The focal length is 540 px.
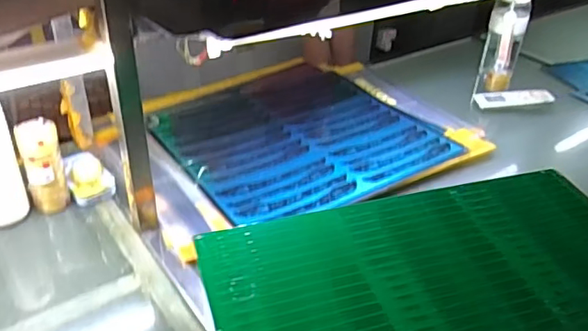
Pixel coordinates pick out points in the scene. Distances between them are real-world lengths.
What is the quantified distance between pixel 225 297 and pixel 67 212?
38.7 cm

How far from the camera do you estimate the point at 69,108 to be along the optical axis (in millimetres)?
901

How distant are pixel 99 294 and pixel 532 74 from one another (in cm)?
112.6

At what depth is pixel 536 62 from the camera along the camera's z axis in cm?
133.1

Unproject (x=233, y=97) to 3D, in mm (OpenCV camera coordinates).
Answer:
(-122, -137, 1093)

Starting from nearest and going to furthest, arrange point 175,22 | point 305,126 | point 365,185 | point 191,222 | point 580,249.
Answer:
point 580,249 → point 191,222 → point 365,185 → point 305,126 → point 175,22

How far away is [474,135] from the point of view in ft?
3.252

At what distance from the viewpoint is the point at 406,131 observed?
3.303 ft

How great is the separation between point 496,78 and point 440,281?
726mm

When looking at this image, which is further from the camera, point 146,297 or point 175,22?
point 175,22

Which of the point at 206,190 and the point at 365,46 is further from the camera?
the point at 365,46

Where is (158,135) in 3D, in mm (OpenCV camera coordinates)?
(-239, -52, 956)

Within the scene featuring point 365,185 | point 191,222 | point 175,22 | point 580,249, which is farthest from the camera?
point 175,22

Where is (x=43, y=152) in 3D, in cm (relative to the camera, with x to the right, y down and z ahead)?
(-34.3, -1.8, 74.0)

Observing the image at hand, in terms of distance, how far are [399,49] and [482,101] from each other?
1315mm

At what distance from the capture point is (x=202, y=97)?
1.101 m

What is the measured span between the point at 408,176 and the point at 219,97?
1.394 feet

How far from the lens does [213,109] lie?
1.059m

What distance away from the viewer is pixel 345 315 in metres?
0.546

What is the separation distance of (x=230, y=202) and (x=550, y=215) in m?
0.434

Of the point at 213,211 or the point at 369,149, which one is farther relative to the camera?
the point at 369,149

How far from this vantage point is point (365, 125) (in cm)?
101.3

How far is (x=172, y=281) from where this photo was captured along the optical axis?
0.702m
